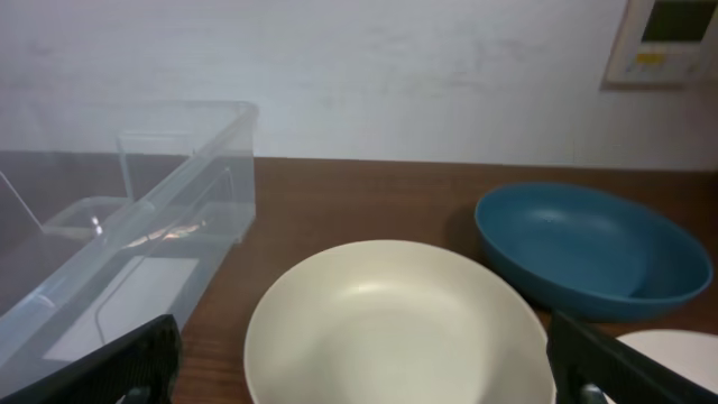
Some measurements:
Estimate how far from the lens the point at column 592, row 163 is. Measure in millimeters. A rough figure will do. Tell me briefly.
Close to 592 millimetres.
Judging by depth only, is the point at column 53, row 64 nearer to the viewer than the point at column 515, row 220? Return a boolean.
False
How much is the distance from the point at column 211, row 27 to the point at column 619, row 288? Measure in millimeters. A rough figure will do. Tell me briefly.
About 611 millimetres, straight-line.
